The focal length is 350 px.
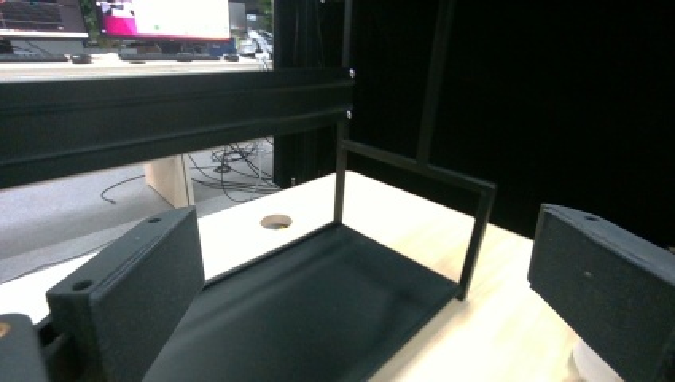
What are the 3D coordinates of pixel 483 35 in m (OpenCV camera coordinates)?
(0.471, -0.503, 1.110)

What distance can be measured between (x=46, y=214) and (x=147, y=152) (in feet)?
6.79

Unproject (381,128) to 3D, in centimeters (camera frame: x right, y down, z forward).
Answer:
(18.5, -26.8, 146.1)

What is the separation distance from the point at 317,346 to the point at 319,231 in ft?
0.67

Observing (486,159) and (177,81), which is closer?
(177,81)

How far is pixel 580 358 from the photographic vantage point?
0.32m

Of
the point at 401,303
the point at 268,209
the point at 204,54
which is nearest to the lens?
the point at 401,303

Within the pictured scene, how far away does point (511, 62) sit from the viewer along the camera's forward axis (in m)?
1.06

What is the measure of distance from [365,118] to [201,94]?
1.26 metres

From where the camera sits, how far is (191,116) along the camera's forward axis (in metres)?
0.30

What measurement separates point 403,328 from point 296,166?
1.51 meters

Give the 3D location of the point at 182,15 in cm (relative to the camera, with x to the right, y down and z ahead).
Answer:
(-83.9, -95.5, 185.8)

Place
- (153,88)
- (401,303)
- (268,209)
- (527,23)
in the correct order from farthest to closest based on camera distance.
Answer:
(527,23)
(268,209)
(401,303)
(153,88)

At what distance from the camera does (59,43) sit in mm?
1621

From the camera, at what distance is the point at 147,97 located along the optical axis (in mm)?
272

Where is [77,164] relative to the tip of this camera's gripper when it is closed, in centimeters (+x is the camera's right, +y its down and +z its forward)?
(-20.5, -2.8, 14.4)

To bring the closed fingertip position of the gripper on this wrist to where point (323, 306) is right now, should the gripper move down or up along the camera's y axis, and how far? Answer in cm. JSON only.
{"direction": "down", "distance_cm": 12.6}

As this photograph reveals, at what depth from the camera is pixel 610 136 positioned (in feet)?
3.00

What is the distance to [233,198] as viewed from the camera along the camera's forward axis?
6.614ft

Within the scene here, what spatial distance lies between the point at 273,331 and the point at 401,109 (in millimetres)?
1160

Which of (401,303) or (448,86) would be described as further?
(448,86)

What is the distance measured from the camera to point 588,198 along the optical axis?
98.2 centimetres

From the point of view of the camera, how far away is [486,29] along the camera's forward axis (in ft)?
3.61

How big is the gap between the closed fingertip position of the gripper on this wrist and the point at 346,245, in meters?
0.40

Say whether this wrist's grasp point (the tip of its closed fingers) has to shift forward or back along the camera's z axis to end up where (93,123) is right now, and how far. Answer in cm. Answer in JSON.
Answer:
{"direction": "forward", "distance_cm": 14.0}

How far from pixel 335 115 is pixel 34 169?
30.0cm
